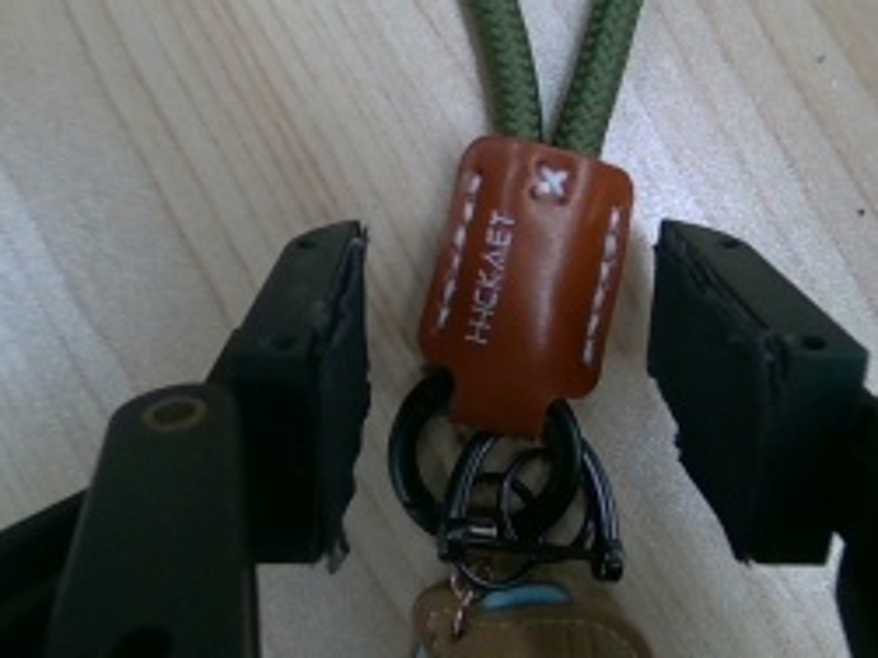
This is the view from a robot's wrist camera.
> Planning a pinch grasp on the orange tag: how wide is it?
24 millimetres wide.
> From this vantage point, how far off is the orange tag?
About 102 millimetres from the camera.
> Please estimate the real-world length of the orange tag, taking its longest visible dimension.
My estimate is 38 millimetres.
